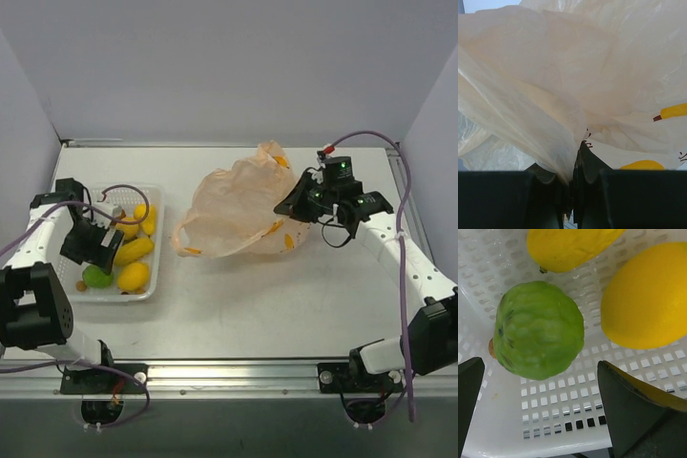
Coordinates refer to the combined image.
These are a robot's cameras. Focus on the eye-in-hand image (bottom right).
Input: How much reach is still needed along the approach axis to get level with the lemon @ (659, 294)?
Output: approximately 2.7 centimetres
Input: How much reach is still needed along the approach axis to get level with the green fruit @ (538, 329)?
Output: approximately 1.3 centimetres
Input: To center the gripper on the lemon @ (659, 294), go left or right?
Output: right
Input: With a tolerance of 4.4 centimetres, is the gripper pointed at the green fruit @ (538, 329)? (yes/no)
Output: yes
